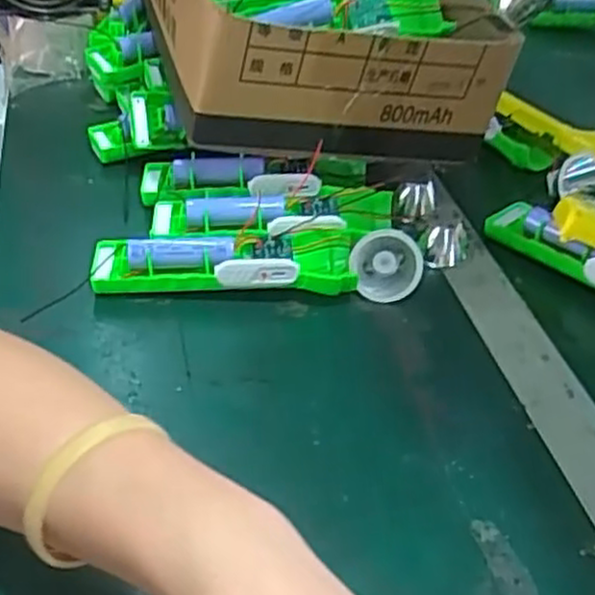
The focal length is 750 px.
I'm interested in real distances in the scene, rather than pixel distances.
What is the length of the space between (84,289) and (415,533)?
0.805ft

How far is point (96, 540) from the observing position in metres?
0.233

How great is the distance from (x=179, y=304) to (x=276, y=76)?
0.499 feet

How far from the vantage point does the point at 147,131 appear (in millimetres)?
592

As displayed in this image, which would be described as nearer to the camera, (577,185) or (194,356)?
(194,356)

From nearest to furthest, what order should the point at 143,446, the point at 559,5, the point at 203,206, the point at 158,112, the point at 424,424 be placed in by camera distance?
the point at 143,446
the point at 424,424
the point at 203,206
the point at 158,112
the point at 559,5

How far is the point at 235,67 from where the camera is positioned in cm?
46.6

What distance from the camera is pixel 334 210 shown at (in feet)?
1.693

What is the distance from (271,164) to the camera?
55.9 cm

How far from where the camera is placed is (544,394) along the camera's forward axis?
17.47 inches

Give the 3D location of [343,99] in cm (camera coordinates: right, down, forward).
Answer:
(2.8, -12.5, 49.9)

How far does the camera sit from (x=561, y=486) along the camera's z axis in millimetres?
387

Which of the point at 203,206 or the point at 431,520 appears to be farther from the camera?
the point at 203,206

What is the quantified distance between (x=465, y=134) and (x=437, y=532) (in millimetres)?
296

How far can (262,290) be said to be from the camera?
0.484 m

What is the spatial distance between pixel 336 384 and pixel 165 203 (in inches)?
7.64

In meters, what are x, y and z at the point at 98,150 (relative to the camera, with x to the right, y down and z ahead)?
(-0.162, -0.118, 0.608)

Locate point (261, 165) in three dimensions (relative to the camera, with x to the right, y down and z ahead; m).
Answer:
(-0.027, -0.095, 0.560)

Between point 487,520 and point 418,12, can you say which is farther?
point 418,12

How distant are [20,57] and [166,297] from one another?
14.99 inches

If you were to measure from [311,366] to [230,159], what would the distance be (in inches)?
7.45

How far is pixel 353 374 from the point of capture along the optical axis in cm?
43.8

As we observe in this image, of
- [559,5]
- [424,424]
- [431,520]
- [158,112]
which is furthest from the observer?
[559,5]
